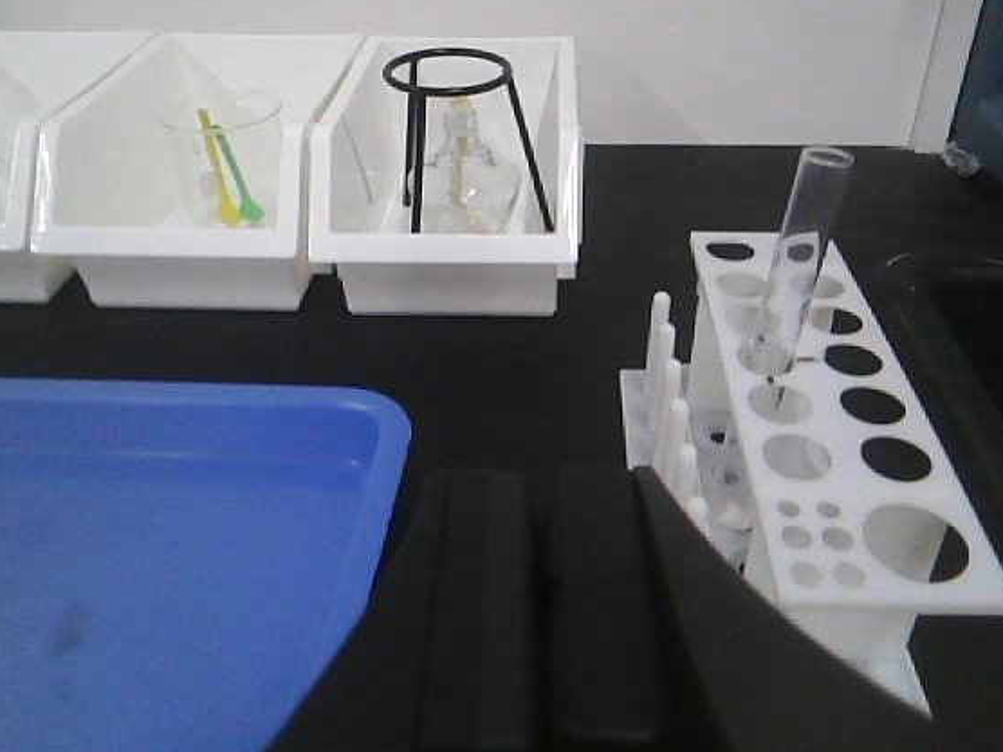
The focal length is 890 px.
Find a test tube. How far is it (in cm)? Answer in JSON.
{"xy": [825, 166], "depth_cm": 31.5}
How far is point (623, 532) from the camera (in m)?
0.10
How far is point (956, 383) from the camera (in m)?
0.50
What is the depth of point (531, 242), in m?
0.51
